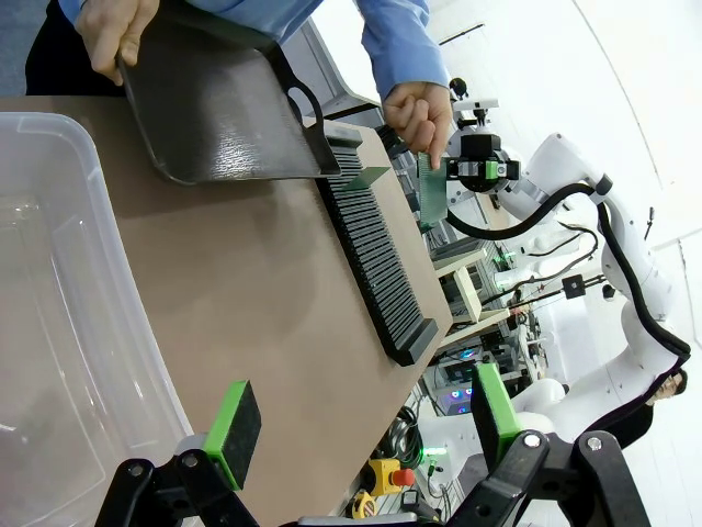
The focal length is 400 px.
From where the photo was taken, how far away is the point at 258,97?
55.5 cm

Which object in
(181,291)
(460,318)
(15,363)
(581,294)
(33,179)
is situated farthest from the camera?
(460,318)

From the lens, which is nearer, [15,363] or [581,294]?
[15,363]

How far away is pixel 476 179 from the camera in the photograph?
545mm

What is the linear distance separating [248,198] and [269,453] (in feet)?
1.121

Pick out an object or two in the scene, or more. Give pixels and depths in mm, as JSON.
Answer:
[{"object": "box", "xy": [66, 329], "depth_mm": 279}]

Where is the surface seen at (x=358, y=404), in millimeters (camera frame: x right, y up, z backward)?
(12, -215, -609)

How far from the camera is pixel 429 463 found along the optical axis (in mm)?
940

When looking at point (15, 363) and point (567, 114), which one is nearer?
point (15, 363)

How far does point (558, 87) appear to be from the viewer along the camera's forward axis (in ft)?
10.356

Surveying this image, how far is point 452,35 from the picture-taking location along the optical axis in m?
3.441

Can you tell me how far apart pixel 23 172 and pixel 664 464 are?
4.005m

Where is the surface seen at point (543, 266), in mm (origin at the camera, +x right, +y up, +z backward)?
(1573, 26, -2991)

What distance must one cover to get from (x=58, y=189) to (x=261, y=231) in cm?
30.7

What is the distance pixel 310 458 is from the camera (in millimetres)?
482

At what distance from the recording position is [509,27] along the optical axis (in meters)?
3.185

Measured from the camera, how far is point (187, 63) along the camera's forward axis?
0.431 meters

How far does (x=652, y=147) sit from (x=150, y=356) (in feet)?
13.776
